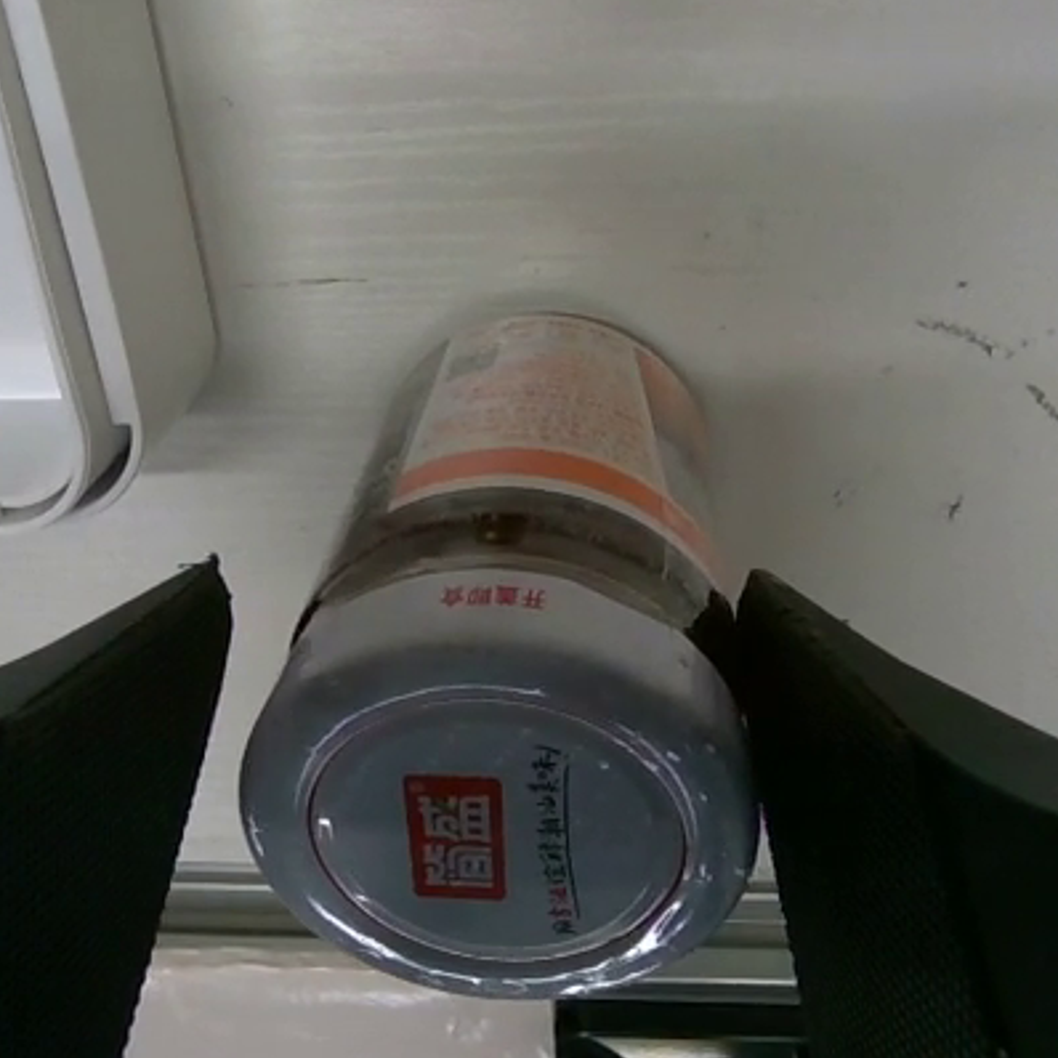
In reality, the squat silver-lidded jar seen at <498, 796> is 5 centimeters wide.
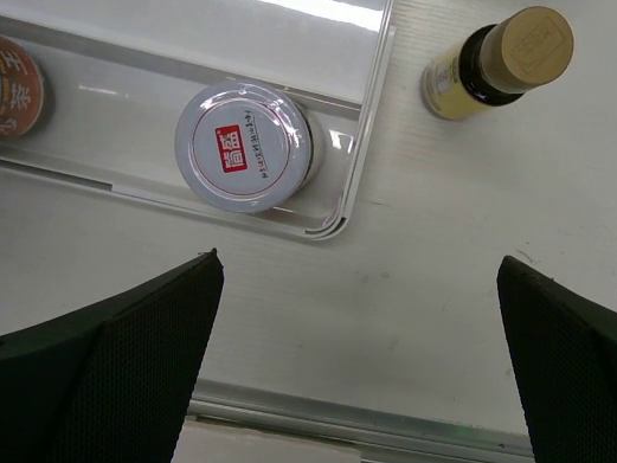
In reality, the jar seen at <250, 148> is 6 centimeters wide.
